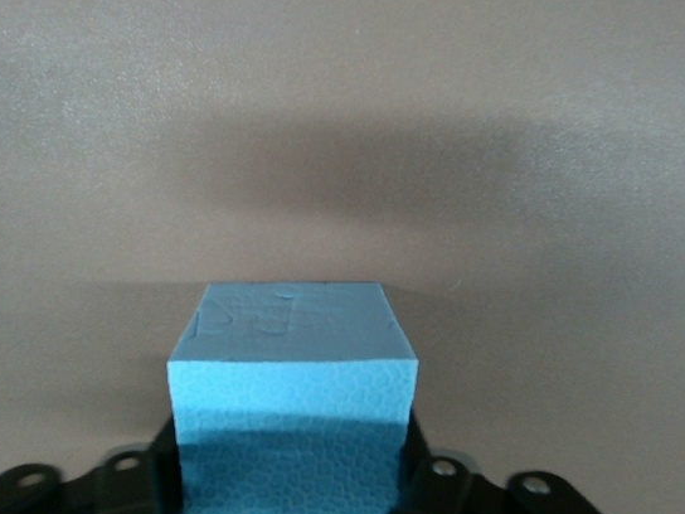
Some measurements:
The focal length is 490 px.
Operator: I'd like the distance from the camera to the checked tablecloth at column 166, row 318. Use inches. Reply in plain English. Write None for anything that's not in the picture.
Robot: None
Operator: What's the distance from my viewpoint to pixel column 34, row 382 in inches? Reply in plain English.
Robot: In this image, the depth of pixel column 34, row 382 is roughly 6.2 inches.
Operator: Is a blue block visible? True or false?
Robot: true
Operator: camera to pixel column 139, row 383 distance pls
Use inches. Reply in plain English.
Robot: The z-distance from the camera to pixel column 139, row 383 is 6.3 inches.
